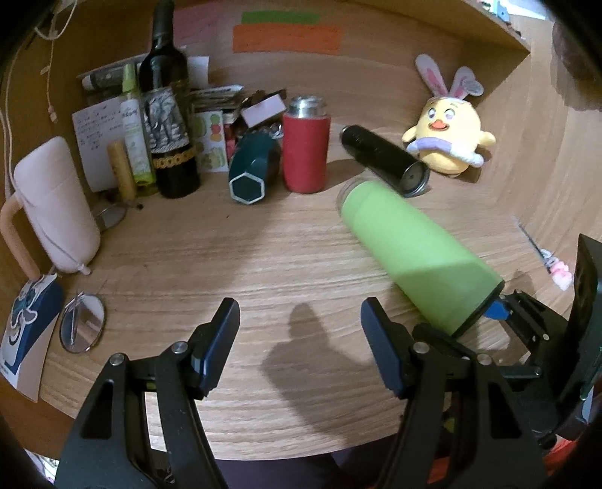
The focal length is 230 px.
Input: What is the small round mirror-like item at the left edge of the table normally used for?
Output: Looking at one's reflection
Input: What is the distance between the camera and the wooden table at (263,256)?
Output: ~22.2cm
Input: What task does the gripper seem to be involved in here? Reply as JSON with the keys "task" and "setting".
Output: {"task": "handling cups or bottles", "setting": "wooden tabletop"}
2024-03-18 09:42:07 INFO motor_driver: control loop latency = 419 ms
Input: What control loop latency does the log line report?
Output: The log line reports a control loop latency of 419 ms.
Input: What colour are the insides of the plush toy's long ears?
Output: Pink
